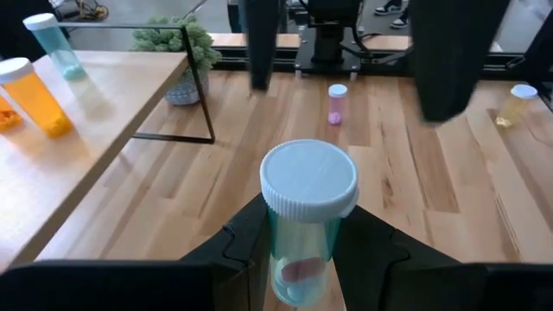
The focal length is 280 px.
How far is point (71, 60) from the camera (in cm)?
31.1
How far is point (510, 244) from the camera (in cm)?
29.6
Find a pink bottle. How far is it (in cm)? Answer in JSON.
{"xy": [337, 90], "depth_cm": 41.5}
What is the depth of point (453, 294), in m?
0.04
